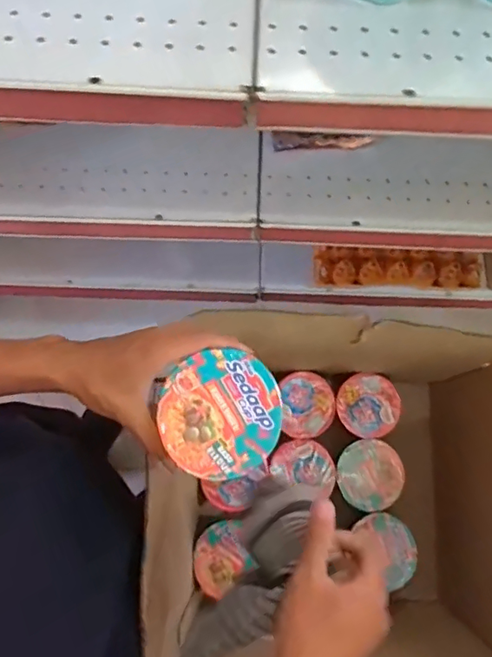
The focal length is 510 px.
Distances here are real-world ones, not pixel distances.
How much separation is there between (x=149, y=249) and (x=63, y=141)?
10.68 inches

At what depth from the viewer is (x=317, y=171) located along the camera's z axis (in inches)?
24.62

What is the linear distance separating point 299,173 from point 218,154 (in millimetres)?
105

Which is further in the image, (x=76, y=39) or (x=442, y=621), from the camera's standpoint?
(x=442, y=621)

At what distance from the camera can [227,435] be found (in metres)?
0.446

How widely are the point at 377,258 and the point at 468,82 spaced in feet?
1.582

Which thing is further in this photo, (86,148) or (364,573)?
(86,148)

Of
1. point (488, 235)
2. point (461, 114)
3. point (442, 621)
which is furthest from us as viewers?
point (442, 621)

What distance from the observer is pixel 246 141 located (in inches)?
24.33

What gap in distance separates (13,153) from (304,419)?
57.0 cm

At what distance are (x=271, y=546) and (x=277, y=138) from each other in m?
0.455

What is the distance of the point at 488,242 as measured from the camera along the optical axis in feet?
1.993

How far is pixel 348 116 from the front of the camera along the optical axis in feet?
1.273

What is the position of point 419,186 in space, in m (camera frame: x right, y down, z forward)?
(0.220, -0.181, 0.614)

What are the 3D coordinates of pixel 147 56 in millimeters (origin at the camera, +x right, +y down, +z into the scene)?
(-76, -213, 385)

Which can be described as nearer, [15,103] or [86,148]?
[15,103]

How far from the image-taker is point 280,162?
626 millimetres

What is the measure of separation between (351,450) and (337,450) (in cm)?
2.4

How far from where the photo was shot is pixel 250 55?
38.6 cm

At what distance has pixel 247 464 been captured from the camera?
445 millimetres

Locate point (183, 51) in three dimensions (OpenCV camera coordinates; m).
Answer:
(-0.049, -0.218, 0.386)

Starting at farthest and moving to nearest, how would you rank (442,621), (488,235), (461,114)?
(442,621) → (488,235) → (461,114)

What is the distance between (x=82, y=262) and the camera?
0.886m
